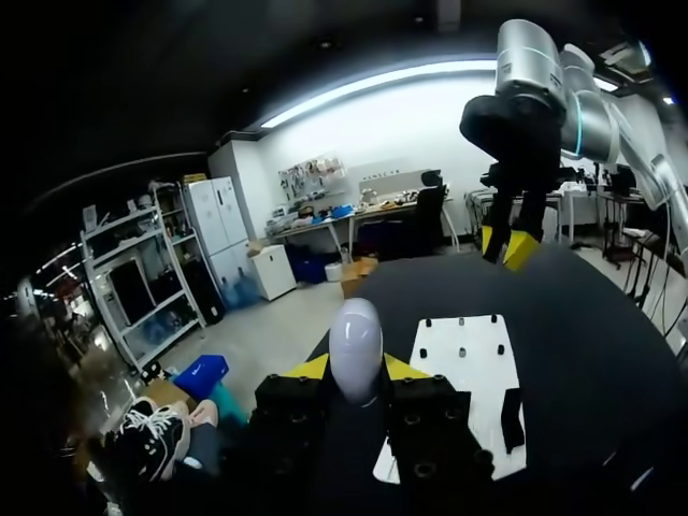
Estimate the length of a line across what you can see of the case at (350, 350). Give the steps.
True span ≈ 2.2 cm
Endpoints: (329, 350), (382, 350)
Span in the image = 382 - 329 = 53 px
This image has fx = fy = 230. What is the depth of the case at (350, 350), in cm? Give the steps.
Distance from the camera = focal length × true span / span in the image = 230 × 2.2 / 53 = 9.5 cm
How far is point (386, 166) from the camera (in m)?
2.909
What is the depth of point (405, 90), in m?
2.405
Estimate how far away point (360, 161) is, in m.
2.991
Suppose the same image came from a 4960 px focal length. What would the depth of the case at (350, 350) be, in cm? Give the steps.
Distance from the camera = focal length × true span / span in the image = 4960 × 2.2 / 53 = 205.9 cm
